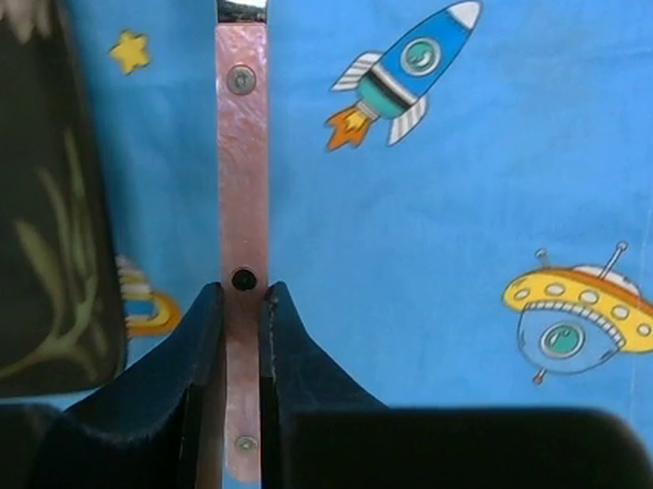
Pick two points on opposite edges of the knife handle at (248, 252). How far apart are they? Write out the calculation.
Physical span ≈ 1.1 cm
Endpoints: (221, 253), (267, 252)
Apparent span = sqrt((267 - 221)^2 + (253 - 252)^2) = 46 px
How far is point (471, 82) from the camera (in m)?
0.183
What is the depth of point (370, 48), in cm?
18.2
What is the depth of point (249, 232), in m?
0.140
